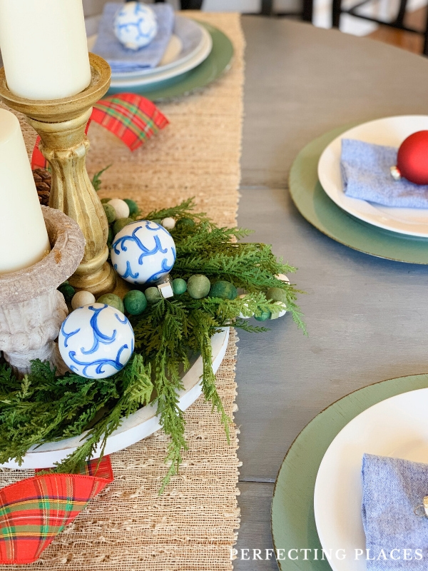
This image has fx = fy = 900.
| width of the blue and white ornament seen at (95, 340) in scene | 0.08 metres |
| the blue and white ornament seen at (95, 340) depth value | 0.99 metres |
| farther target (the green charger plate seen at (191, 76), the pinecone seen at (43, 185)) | The green charger plate |
